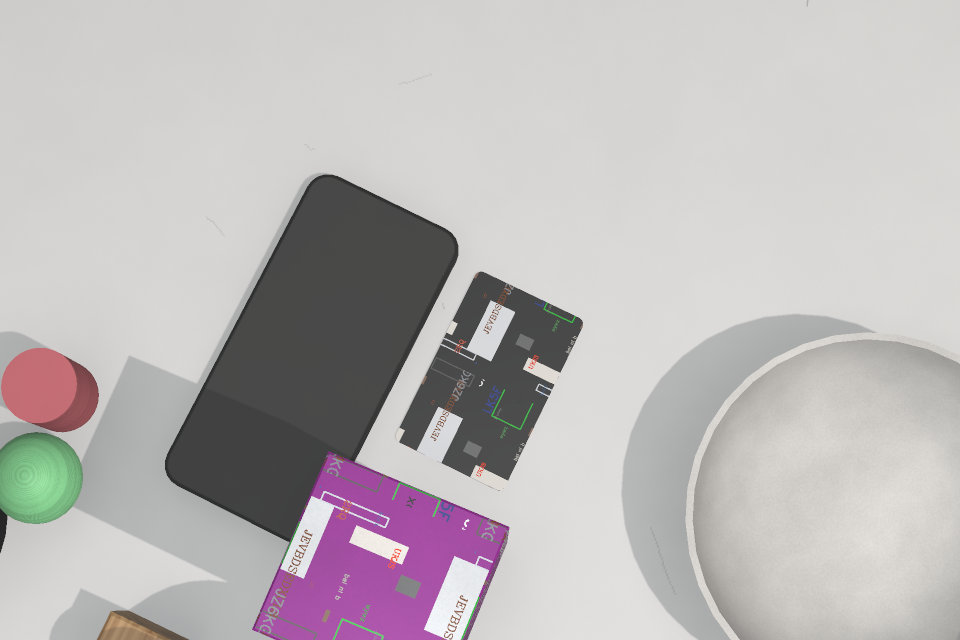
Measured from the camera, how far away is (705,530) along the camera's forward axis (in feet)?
2.49

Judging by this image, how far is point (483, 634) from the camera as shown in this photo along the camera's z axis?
0.78m

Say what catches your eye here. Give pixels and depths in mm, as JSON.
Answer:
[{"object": "card", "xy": [489, 380], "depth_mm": 799}, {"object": "cylinder", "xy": [49, 390], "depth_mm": 759}]

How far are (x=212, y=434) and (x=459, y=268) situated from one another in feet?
0.44

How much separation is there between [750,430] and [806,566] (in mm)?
66

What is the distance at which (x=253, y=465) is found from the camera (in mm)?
787

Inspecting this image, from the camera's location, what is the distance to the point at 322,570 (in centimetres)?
60.1

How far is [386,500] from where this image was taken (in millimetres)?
604

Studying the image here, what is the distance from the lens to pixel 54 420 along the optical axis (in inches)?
29.89

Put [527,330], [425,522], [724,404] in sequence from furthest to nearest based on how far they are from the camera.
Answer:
[527,330]
[724,404]
[425,522]

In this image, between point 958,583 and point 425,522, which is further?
point 958,583

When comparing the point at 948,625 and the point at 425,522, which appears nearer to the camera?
the point at 425,522

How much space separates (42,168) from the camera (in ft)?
2.68

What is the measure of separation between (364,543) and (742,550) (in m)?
0.23

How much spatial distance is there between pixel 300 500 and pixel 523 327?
126mm

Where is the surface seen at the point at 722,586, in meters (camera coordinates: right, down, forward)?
(0.103, 0.113, 0.758)

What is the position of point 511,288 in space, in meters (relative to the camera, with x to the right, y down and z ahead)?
(0.014, -0.014, 0.805)

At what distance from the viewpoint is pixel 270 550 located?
0.79 m
